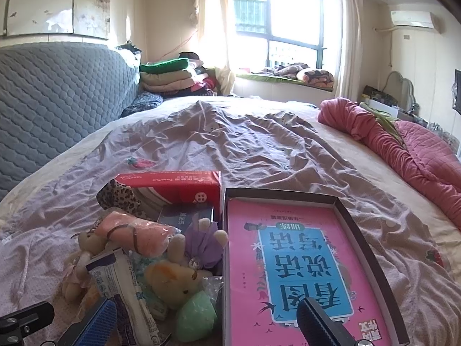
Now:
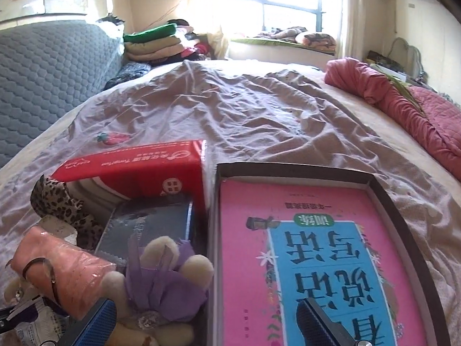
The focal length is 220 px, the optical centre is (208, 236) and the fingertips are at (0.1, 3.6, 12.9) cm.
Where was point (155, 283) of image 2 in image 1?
[203, 240]
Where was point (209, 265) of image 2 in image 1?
[226, 235]
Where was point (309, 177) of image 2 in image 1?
[289, 199]
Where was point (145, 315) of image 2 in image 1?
[193, 260]
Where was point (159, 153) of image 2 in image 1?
[191, 177]
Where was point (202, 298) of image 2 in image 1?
[221, 255]
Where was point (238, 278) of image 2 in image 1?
[239, 256]
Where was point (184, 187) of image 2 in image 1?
[208, 199]
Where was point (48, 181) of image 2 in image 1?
[118, 183]
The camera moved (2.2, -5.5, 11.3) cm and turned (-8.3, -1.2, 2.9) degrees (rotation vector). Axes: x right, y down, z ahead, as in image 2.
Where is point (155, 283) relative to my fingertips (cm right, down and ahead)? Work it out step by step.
Same point in image 1: (203, 240)
Lens distortion: small
With the camera's turn undone = (203, 240) rotated by (8.3, 1.2, -2.9) degrees = (207, 208)
Shift in y = 208 - 283 = -75 px
Pixels from centre = 208 - 236 = -28 px
Depth = (focal length · move down - pixels from centre · move ahead) / shift = (220 · (-5.5) - (-28) · 11.3) / (-75) = (-1210 - (-316.4)) / (-75) = -893.6 / (-75) = 11.9 cm
Right of the camera ≈ -3.0 cm
Down from the camera ≈ 2.7 cm
Offset = (right, down, depth) - fingertips = (-3.0, 2.7, 11.9) - (0.1, 3.6, 12.9) = (-3.1, -0.9, -1.0) cm
If I closed now, would that point be between the fingertips? maybe
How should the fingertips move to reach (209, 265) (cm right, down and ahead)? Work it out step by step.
Same point in image 1: (226, 235)
Lens distortion: small
With the camera's turn undone = (226, 235) rotated by (8.3, 1.2, -2.9) degrees = (230, 202)
Shift in y = 202 - 265 = -63 px
Pixels from centre = 202 - 236 = -34 px
Depth = (focal length · move down - pixels from centre · move ahead) / shift = (220 · (-5.5) - (-34) · 11.3) / (-63) = (-1210 - (-384.2)) / (-63) = -825.8 / (-63) = 13.1 cm
Right of the camera = (x - centre x) · depth / focal length = (209 - 208) · 13.1 / 220 = 0.1 cm
Down from the camera = (y - centre y) · depth / focal length = (265 - 236) · 13.1 / 220 = 1.7 cm
Offset = (right, down, depth) - fingertips = (0.1, 1.7, 13.1) - (0.1, 3.6, 12.9) = (0.0, -1.9, 0.2) cm
If I closed now, would that point be between the fingertips? maybe
